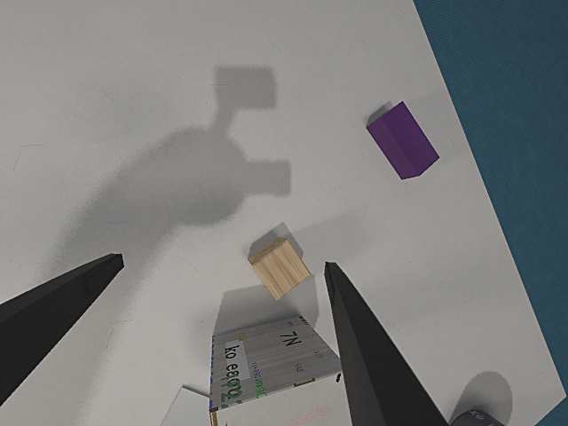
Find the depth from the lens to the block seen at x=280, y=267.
21.2 centimeters

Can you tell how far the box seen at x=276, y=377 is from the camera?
16.0 centimeters

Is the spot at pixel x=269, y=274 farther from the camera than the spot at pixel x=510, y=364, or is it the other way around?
The spot at pixel x=510, y=364

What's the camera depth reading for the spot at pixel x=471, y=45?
141.6 centimeters

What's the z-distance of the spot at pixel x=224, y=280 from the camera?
23.6 centimeters

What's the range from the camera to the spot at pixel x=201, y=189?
23.4 centimeters

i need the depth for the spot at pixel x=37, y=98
20.6 centimeters

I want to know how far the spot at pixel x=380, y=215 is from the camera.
27.6 centimeters

